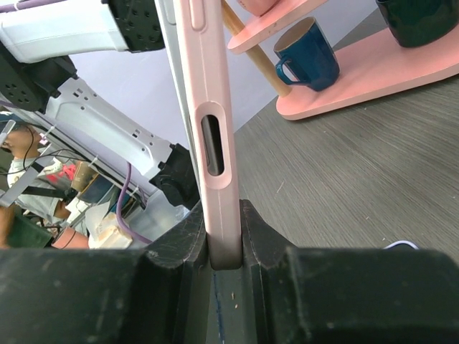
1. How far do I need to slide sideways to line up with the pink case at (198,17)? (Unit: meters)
0.006 meters left
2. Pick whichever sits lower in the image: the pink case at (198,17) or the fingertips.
the fingertips
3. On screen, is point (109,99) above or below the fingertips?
above
